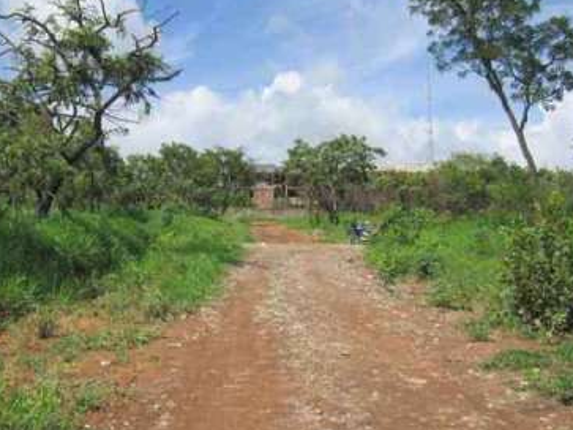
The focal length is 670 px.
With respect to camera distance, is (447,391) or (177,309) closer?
(447,391)

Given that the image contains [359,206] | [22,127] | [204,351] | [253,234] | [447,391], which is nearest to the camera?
[447,391]

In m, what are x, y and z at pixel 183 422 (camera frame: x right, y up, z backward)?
(-0.70, -1.40, -4.50)

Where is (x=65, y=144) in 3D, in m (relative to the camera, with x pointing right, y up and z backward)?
(-4.67, 1.48, -13.75)

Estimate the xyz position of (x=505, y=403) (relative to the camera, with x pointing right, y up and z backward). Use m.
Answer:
(1.58, -1.37, -5.09)

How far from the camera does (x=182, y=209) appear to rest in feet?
107

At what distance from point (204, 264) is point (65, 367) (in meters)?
6.65

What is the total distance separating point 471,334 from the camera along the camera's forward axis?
7220 mm

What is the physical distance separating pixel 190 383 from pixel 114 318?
2.61 m

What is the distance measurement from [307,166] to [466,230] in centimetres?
1717

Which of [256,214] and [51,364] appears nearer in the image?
[51,364]

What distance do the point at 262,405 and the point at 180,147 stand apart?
1547 inches

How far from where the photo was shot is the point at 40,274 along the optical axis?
874 cm

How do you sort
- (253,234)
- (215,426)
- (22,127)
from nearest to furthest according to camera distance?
1. (215,426)
2. (22,127)
3. (253,234)

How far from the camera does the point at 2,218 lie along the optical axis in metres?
9.77

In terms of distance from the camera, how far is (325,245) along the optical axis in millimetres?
21562

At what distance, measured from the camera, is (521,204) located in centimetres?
2027

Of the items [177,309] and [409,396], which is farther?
[177,309]

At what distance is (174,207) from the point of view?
102ft

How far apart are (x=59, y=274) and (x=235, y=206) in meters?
35.2

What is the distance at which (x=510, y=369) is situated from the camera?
5.97 metres

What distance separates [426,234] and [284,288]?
24.5 feet

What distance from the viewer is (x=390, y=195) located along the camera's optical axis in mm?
33904
